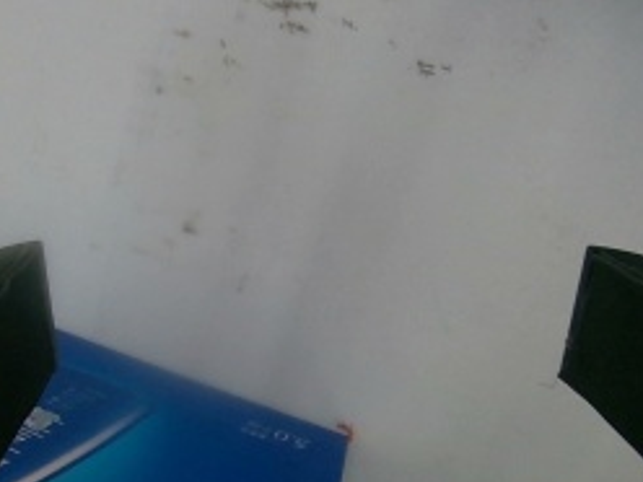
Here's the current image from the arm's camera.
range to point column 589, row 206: 27.8 centimetres
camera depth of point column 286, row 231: 29.2 centimetres
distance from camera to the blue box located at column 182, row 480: 20.8 centimetres
